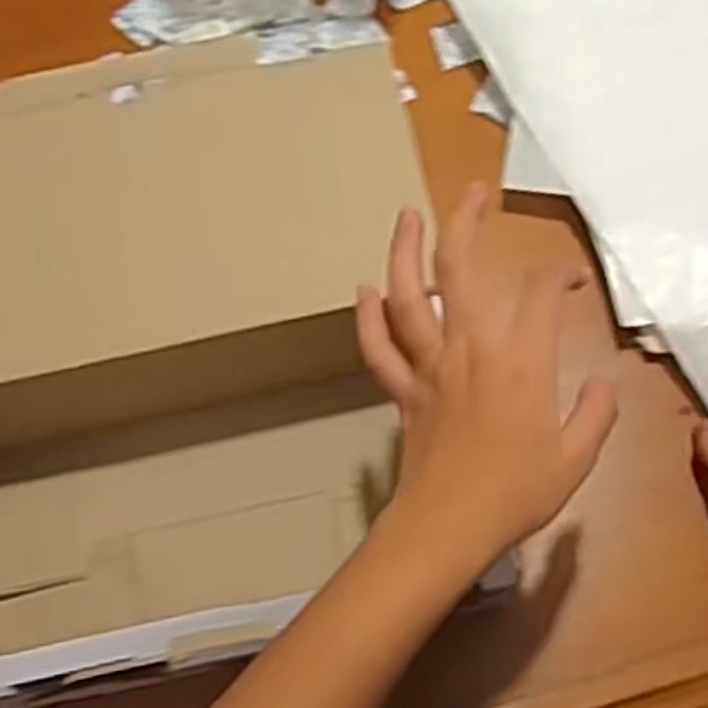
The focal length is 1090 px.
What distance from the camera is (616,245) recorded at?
2.039 feet

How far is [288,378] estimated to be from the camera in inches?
25.24

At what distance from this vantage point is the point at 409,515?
1.379 feet

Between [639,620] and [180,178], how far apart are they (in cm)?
35.0

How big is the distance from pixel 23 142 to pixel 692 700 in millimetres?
461

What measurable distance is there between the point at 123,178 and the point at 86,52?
0.470 feet

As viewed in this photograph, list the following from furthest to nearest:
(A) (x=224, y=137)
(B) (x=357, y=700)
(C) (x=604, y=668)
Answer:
(A) (x=224, y=137)
(C) (x=604, y=668)
(B) (x=357, y=700)

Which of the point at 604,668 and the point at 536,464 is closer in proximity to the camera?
the point at 536,464

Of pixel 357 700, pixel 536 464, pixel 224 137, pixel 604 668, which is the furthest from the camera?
pixel 224 137

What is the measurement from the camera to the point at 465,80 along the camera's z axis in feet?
2.279

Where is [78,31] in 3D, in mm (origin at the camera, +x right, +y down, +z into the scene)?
(-174, -204, 722)

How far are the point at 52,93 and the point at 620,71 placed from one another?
0.328m

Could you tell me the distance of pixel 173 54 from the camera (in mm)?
614

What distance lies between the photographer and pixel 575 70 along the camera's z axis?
66.5cm

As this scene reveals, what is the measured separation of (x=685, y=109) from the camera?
2.151 feet

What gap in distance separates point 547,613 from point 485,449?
19.0 cm

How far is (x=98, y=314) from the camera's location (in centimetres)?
61.0

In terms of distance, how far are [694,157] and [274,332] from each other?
0.874 feet

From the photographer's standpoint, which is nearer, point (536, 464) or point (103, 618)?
point (536, 464)

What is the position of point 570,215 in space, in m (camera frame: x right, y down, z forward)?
(0.126, -0.079, 0.635)

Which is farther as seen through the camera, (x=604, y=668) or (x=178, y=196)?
(x=178, y=196)

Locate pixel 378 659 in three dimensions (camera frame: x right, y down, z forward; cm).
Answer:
(0.9, 11.3, 39.2)

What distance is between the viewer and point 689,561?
581mm
